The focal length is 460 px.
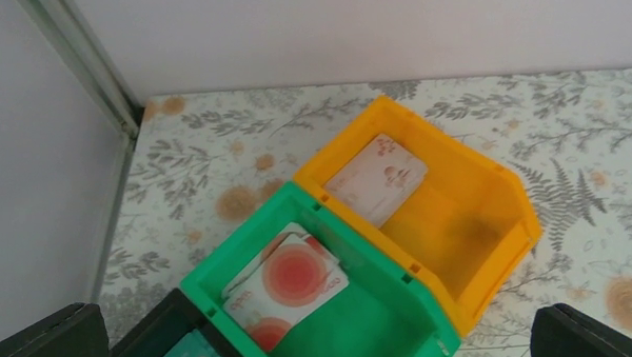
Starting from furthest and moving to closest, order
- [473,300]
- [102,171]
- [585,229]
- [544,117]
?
[102,171] > [544,117] > [585,229] > [473,300]

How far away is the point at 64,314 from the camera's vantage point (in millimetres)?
84

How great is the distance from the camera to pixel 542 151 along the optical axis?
0.46m

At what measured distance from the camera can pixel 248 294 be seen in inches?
14.68

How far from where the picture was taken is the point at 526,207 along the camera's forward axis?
37.7cm

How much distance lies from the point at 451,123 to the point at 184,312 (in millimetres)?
327

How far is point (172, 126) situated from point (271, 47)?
146 millimetres

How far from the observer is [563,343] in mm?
83

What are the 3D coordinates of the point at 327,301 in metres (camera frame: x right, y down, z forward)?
(0.010, 0.107, 0.402)

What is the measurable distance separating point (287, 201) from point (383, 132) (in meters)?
0.12

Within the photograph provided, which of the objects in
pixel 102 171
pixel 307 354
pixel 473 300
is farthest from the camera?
pixel 102 171

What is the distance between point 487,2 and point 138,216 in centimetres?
40.6

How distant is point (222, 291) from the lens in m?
0.38

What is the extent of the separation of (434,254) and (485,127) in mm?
156

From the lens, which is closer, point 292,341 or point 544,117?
point 292,341

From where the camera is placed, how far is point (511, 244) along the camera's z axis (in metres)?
0.38

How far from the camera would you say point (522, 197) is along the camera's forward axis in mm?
374

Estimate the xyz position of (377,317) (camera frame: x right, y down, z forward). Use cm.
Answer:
(5.3, 11.9, 39.4)

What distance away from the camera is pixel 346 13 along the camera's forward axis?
1.465 feet

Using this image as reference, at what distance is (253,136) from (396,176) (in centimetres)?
17.3

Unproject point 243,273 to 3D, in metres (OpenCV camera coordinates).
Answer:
(-0.061, 0.079, 0.385)

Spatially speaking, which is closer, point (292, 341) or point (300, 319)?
point (300, 319)
